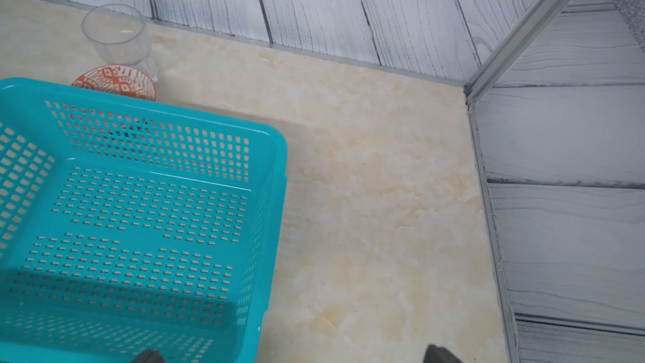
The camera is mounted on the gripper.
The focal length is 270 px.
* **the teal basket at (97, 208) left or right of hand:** left
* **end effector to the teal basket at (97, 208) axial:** 260 millimetres
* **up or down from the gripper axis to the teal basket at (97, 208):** down
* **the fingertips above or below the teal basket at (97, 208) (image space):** below
